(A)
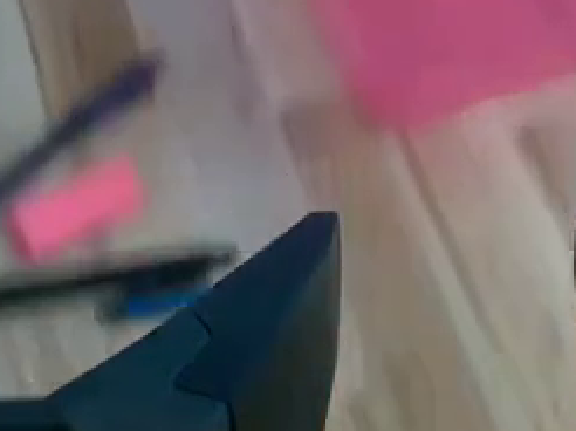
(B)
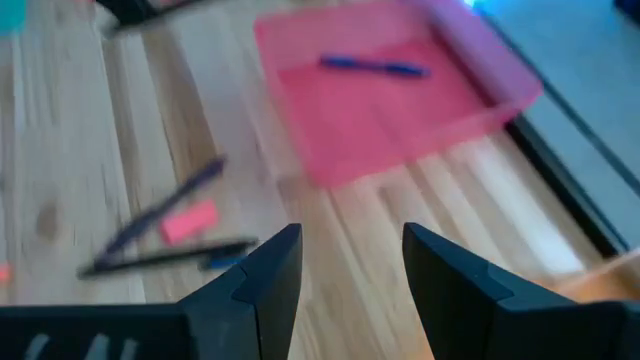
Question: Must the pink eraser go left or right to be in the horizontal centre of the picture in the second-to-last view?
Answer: right

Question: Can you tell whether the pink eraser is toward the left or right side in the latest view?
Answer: left

